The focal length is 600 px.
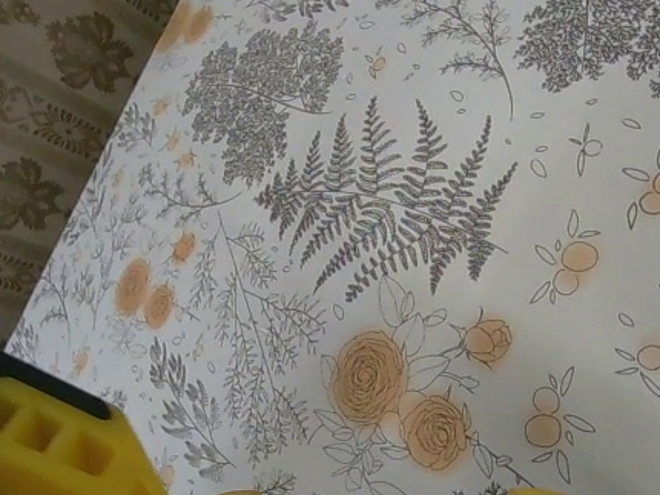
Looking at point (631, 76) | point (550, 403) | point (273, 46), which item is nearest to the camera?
point (550, 403)

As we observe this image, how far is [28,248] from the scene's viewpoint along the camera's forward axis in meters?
0.579

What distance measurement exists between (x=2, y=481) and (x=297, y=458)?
0.144 meters

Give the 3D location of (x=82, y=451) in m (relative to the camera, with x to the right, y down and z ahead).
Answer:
(-0.060, 0.049, 0.146)

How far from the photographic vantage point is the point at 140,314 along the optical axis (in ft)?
1.274

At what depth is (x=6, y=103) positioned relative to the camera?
53.2cm

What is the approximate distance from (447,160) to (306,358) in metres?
0.110

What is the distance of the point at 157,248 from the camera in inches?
15.81

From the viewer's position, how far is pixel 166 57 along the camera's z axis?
19.19 inches

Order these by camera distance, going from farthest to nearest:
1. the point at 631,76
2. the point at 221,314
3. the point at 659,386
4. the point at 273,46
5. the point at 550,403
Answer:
the point at 273,46 → the point at 221,314 → the point at 631,76 → the point at 550,403 → the point at 659,386

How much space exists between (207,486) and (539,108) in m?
0.232

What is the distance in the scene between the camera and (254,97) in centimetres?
38.2

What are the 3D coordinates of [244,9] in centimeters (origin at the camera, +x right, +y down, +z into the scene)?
(-5.8, -16.2, 42.7)

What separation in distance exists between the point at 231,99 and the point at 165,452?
0.220m

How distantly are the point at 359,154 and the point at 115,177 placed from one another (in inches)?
9.98

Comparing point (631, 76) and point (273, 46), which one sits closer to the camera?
point (631, 76)

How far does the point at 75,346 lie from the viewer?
43.4 cm

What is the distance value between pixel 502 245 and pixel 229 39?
0.922ft

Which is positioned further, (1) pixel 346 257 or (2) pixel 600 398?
(1) pixel 346 257

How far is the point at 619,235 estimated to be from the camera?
19.7 centimetres

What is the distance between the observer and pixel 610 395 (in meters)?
0.181

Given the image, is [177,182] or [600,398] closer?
[600,398]

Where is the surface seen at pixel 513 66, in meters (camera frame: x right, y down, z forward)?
(0.077, -0.076, 0.252)
